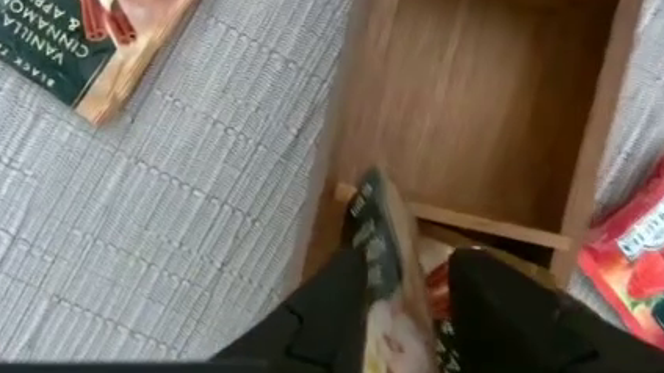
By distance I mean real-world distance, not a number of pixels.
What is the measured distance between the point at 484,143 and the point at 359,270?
0.113m

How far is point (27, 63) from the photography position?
0.167 metres

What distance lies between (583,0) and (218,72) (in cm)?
12.3

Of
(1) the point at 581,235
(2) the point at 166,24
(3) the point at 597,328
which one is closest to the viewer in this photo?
(3) the point at 597,328

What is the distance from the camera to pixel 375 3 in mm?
135

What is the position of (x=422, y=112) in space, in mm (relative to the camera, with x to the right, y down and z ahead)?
(33, -27, 182)

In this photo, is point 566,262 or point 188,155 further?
point 188,155

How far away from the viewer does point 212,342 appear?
188 millimetres

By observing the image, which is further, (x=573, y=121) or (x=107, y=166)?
(x=107, y=166)

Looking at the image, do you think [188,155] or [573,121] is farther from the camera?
[188,155]

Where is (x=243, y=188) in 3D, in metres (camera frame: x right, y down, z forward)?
(-0.031, 0.001, 0.183)

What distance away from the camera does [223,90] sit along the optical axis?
7.00 inches

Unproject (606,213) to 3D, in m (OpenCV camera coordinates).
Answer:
(0.110, 0.011, 0.197)

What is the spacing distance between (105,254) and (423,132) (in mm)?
120

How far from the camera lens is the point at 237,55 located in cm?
17.7

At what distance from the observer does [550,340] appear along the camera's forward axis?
63 mm

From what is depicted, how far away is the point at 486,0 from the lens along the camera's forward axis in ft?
0.583

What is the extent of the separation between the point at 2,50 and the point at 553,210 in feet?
0.600

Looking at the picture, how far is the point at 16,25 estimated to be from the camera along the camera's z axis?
0.164 m

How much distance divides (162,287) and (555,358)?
0.153 metres

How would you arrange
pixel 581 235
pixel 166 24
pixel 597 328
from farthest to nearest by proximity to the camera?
1. pixel 166 24
2. pixel 581 235
3. pixel 597 328

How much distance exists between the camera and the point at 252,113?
0.180 m

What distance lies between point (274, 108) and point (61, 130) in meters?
0.072
